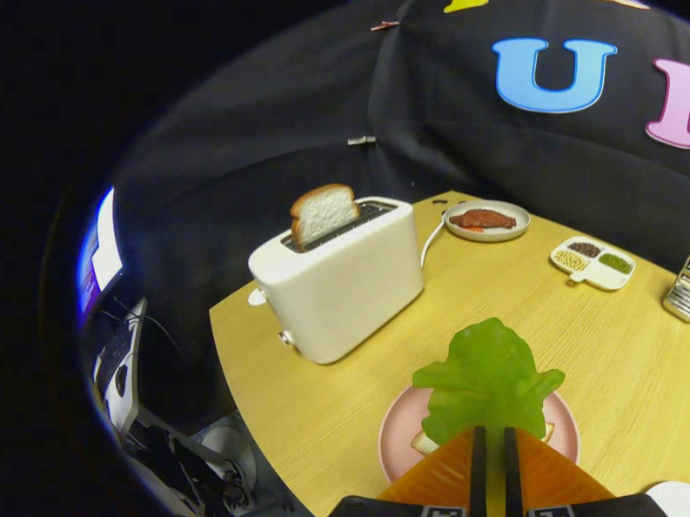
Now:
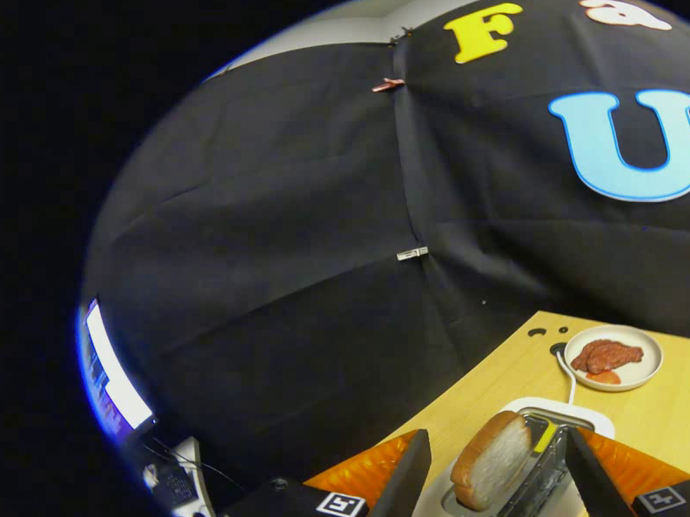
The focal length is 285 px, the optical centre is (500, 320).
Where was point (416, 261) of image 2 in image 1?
[362, 146]
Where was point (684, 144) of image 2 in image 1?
[591, 76]
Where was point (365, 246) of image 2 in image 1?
[325, 135]
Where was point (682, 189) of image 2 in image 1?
[578, 106]
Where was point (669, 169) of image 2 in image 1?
[571, 92]
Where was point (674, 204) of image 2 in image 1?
[572, 118]
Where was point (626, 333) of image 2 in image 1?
[508, 209]
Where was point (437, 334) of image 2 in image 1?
hidden
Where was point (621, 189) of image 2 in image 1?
[527, 102]
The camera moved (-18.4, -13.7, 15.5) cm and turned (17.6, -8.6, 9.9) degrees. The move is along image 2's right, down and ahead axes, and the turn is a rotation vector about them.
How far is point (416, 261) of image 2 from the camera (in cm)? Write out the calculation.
Same point in image 1: (362, 146)
Lens distortion: too large to triangulate
Estimated depth ≈ 80.9 cm
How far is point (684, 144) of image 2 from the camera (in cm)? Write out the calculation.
Same point in image 1: (591, 76)
Lens distortion: too large to triangulate
Estimated depth ≈ 36.2 cm
